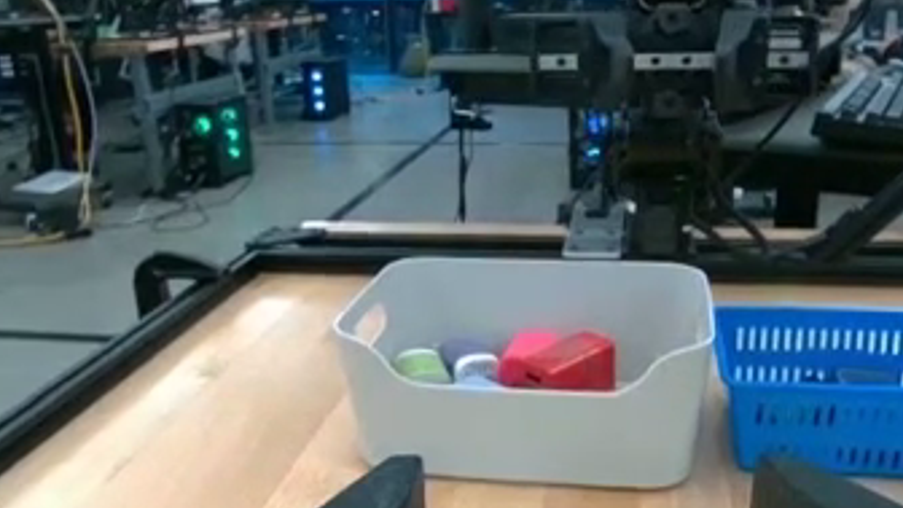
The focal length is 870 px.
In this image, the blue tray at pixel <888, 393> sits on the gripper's right.
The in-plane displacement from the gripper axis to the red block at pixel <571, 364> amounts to 26mm right and 127mm down.
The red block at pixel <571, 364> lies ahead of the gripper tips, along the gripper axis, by 354mm.
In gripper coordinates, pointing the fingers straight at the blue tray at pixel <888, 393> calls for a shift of 174mm right and 116mm down.
